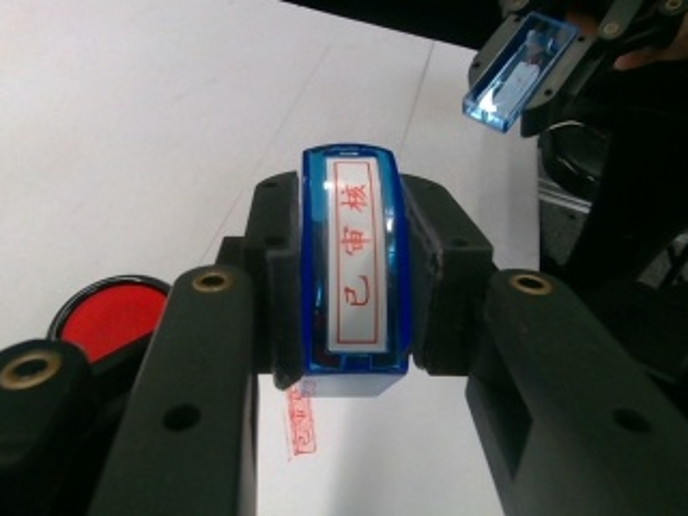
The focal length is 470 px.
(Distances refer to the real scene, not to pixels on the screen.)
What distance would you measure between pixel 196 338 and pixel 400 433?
18.6 centimetres

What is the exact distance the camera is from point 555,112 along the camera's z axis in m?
0.20

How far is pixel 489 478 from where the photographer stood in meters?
0.22

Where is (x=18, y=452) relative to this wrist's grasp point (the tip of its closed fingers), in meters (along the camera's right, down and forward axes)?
(-0.031, 0.025, -0.062)

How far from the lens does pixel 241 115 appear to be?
35.4 cm

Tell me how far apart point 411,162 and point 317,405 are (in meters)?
0.20

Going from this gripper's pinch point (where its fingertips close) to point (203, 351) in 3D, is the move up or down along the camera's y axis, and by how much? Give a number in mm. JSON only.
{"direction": "down", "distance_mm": 17}

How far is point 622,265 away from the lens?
1.411ft

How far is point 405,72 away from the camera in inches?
16.92

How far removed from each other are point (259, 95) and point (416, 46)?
18.3 centimetres

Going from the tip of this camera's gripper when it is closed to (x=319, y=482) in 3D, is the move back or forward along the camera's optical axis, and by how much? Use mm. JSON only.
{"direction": "forward", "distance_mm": 99}

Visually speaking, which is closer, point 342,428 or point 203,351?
point 203,351

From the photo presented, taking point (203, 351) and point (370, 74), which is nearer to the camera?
point (203, 351)

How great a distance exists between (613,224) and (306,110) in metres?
0.27

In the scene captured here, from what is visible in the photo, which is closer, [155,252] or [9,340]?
[9,340]

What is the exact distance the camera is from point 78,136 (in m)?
0.31

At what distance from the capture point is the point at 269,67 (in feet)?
1.31

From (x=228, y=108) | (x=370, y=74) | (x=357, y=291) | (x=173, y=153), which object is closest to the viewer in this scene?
(x=357, y=291)

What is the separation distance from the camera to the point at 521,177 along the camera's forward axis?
1.194 feet

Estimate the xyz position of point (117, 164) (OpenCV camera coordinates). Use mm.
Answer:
(-152, -63, 302)

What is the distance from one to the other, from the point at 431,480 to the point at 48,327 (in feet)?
0.66

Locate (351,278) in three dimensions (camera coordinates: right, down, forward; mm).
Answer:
(1, 4, 83)

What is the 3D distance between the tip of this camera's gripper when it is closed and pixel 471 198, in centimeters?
25.3

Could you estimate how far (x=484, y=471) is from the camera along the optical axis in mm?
223

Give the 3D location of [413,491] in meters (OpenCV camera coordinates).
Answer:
(0.031, 0.105, 0.212)

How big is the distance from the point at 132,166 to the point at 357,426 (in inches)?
8.66

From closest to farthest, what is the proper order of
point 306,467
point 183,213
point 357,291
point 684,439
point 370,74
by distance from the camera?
1. point 684,439
2. point 357,291
3. point 306,467
4. point 183,213
5. point 370,74
